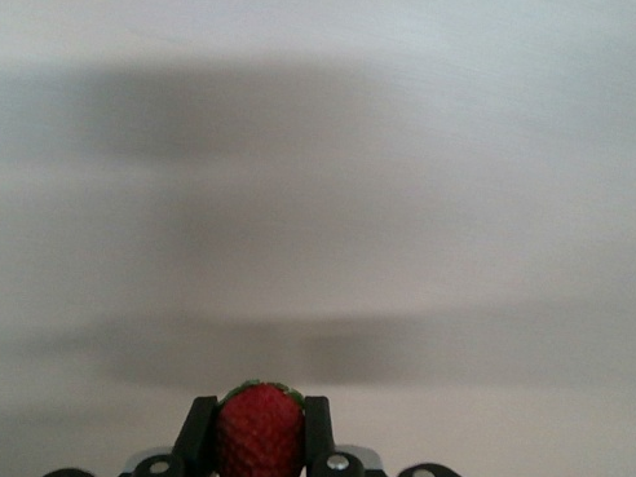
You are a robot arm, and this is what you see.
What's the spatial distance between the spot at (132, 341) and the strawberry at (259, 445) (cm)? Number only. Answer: 9.1
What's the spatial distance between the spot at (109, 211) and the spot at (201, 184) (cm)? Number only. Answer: 3.7
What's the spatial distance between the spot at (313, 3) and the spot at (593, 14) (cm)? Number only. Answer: 8.8
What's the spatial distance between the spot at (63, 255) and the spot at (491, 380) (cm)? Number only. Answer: 17.4
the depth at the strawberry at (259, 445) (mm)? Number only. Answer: 131
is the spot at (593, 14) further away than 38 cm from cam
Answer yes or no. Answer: No.
